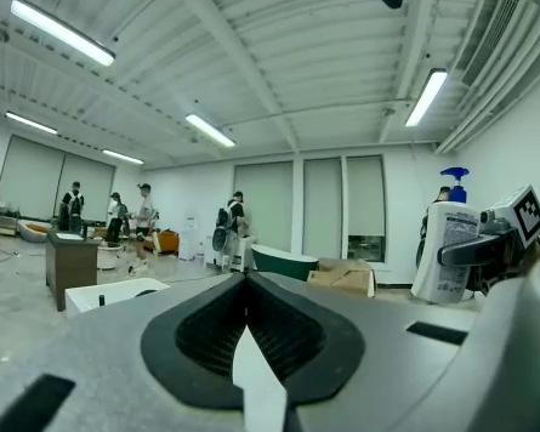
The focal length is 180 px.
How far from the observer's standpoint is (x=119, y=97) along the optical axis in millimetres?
1704

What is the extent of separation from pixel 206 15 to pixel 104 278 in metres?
3.597

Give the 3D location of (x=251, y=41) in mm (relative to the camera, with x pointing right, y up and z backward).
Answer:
(-111, 1674, -1293)

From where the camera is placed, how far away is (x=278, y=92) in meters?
2.132

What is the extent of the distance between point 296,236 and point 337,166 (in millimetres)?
1659

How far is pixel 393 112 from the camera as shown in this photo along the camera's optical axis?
1.848m

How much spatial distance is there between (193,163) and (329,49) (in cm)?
427.6

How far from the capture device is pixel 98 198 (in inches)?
172.09

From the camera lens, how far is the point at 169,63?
1.433m

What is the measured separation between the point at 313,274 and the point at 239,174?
283.8cm

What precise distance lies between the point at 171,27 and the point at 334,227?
13.126 ft

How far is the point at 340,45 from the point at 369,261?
3577 millimetres

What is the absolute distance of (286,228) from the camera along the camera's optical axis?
3.961 m

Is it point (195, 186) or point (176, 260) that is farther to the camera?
point (195, 186)

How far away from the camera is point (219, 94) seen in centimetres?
209.5

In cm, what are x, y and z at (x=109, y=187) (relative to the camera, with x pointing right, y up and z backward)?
(-528.5, 76.0, -466.1)

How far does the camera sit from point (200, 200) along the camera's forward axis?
4553mm

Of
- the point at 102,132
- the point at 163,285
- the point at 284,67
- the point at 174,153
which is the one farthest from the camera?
the point at 174,153

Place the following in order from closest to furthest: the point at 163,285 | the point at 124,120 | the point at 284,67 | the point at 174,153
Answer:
the point at 163,285
the point at 284,67
the point at 124,120
the point at 174,153

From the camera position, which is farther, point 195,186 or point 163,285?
point 195,186

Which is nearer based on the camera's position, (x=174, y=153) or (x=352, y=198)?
(x=352, y=198)

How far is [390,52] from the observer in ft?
4.356

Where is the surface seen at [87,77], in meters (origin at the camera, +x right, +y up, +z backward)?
(-2.298, 1.712, -1.206)
